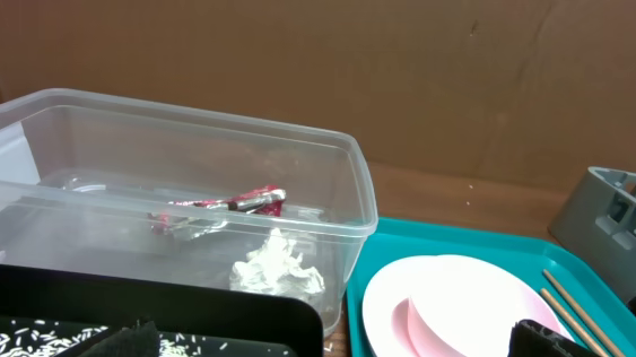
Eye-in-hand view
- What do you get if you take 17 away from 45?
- Taking 17 away from 45 leaves 28.
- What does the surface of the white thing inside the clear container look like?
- crumpled and wrinkled
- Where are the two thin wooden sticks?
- They are on the teal tray, to the right of the round pale dishes.
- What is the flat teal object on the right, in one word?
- Tray
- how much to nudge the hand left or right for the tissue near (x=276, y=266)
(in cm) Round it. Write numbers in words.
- Four centimetres to the left
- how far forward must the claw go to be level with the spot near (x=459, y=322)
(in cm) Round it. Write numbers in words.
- Seventeen centimetres
